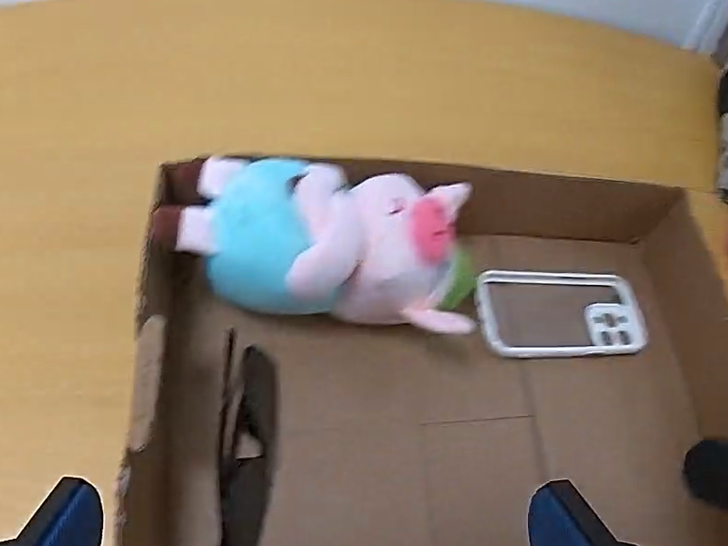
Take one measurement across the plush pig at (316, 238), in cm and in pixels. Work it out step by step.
Physical size ≈ 9.4 cm
Edges: (308, 313), (325, 165)
Size in the image = √((325 - 308)² + (313 - 165)²) = 149 px
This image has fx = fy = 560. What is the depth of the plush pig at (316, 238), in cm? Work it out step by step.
Distance = focal length · physical size / size in the image = 560 · 9.4 / 149 = 35.3 cm
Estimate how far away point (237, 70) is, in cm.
56.6
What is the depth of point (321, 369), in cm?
38.4
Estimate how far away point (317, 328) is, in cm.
39.9
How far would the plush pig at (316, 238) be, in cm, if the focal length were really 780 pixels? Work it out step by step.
Distance = focal length · physical size / size in the image = 780 · 9.4 / 149 = 49.2 cm
